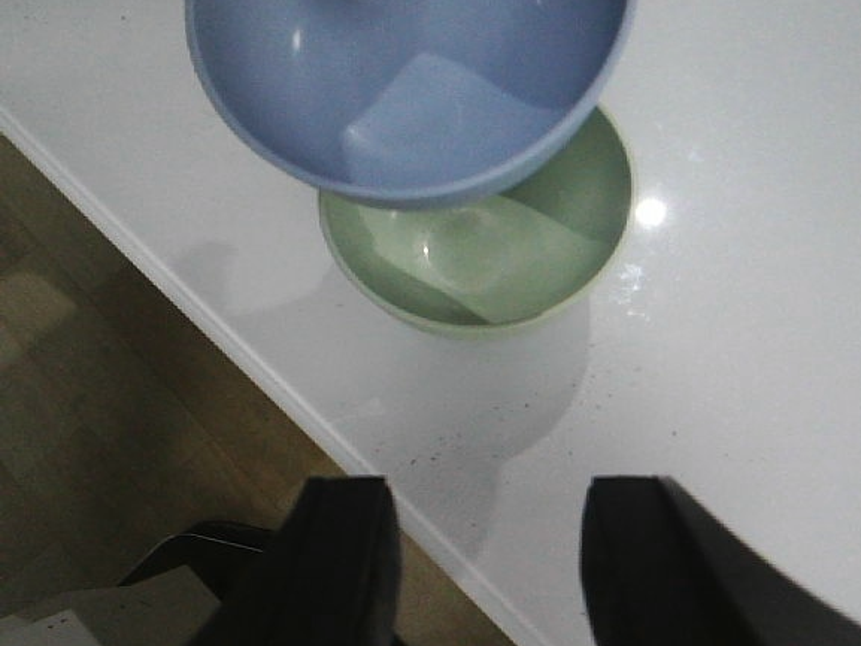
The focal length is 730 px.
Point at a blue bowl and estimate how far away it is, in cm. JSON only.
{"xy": [390, 99], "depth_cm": 29.7}
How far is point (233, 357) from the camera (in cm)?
35.3
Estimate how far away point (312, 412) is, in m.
0.340
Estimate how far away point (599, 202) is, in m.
0.325
